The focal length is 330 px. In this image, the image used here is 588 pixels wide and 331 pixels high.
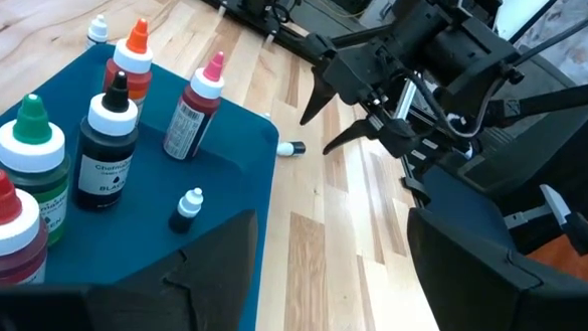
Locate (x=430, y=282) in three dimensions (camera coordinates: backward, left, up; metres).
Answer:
(-0.088, -0.038, -0.032)

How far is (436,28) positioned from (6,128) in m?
0.345

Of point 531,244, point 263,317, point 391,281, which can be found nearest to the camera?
point 263,317

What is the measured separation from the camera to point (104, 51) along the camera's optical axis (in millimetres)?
300

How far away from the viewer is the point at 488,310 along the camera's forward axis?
64mm

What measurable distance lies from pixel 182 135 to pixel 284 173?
0.476 ft

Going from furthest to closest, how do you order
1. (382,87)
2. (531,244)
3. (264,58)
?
(531,244) > (264,58) > (382,87)

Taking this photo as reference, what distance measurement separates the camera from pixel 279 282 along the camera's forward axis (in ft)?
1.005

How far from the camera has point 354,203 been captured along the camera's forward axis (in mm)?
451

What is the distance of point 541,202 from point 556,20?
2.006 metres

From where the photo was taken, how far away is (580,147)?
1.450 m

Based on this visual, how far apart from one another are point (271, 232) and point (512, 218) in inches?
64.44

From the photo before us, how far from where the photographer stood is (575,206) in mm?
1510

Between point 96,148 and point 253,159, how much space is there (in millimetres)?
175

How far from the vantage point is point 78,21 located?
16.23 inches

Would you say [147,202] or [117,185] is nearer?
[117,185]

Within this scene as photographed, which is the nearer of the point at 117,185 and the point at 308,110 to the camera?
the point at 117,185

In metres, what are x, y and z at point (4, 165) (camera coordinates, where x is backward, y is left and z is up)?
(-0.168, 0.146, 0.000)

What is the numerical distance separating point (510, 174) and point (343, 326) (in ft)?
5.632

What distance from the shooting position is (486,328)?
0.213 feet

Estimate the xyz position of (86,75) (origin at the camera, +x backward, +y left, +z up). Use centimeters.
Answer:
(-28.8, 17.9, 7.8)

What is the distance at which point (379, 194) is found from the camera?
0.501 meters

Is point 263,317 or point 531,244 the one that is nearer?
point 263,317
